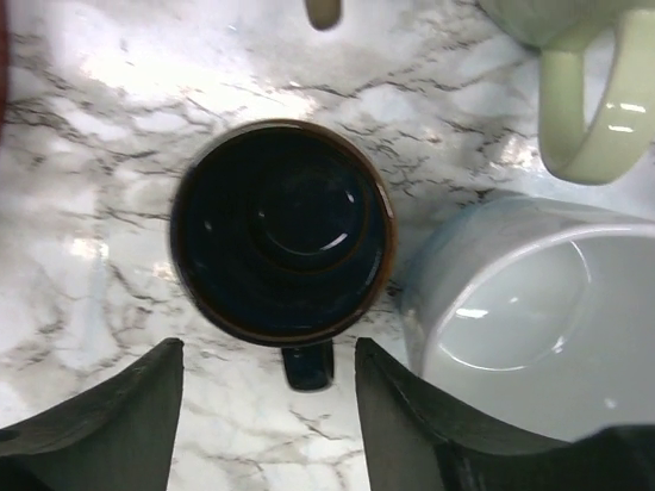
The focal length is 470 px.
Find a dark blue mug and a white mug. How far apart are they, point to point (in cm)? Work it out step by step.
Dark blue mug: pixel (282, 232), depth: about 19.9 cm
White mug: pixel (523, 322), depth: about 20.4 cm
Gap across the image: about 11.2 cm
Depth gap = 20.4 - 19.9 = 0.5 cm
Distance = sqrt(gap across the image^2 + depth gap^2) = sqrt(11.2^2 + 0.5^2) = 11.2 cm
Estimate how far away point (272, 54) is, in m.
0.188
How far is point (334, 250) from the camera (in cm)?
19.5
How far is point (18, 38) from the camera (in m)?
0.201
